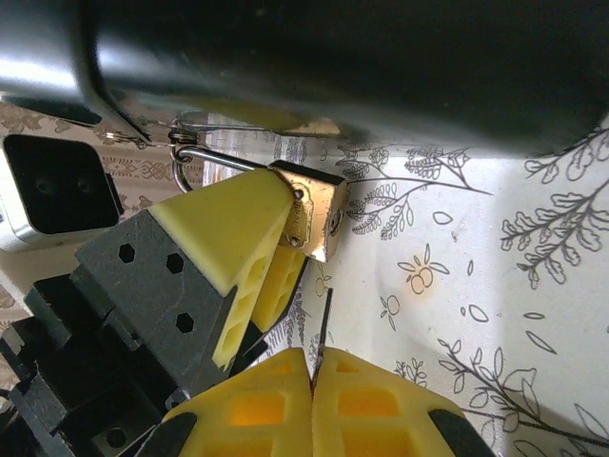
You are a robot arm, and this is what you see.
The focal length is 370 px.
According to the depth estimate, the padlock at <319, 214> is 12 cm from the camera.
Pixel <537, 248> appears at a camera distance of 7 cm.
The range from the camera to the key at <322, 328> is 14 cm.
